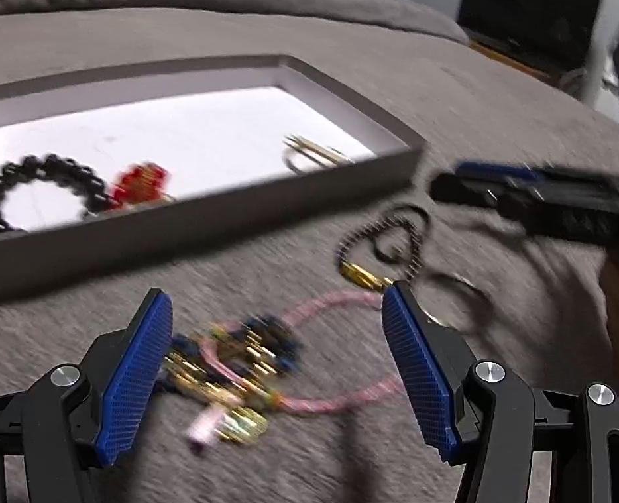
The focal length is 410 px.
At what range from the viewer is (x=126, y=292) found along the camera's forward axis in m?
0.166

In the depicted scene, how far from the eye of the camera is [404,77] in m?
0.558

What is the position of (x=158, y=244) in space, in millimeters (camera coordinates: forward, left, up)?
(183, 71, 2)

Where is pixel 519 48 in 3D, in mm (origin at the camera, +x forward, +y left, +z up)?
(1478, -962, 860)

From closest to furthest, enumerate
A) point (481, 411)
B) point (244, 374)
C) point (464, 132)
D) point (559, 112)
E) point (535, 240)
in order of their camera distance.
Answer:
1. point (481, 411)
2. point (244, 374)
3. point (535, 240)
4. point (464, 132)
5. point (559, 112)

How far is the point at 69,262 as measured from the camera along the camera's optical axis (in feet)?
0.514

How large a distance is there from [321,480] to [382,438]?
0.030 metres

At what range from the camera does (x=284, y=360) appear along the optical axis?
0.513 feet

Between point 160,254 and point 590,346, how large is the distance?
0.247 meters

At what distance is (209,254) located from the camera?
0.651 ft

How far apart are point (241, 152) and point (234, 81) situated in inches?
4.67

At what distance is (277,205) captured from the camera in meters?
0.217

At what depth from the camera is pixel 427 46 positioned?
86.7 cm

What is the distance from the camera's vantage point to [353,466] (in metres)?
0.129

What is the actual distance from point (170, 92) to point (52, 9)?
57.1 cm

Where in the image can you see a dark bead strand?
(386, 234)

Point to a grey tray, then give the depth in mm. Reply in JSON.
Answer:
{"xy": [120, 248], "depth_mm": 170}

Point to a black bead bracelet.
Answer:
(41, 188)

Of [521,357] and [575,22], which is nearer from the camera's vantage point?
[521,357]

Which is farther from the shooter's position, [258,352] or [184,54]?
[184,54]

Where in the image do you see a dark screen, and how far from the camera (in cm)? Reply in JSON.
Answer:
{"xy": [528, 9], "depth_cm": 136.8}
